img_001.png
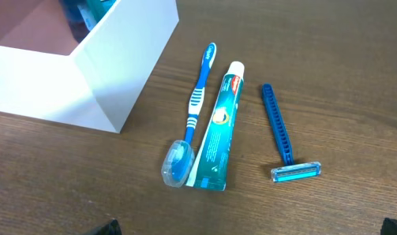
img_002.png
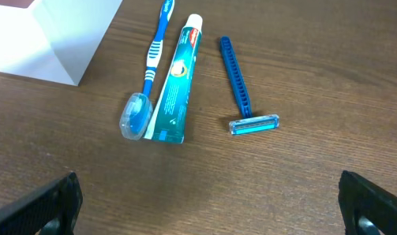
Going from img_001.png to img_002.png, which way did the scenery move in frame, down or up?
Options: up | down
up

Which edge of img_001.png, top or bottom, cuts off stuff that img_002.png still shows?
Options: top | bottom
bottom

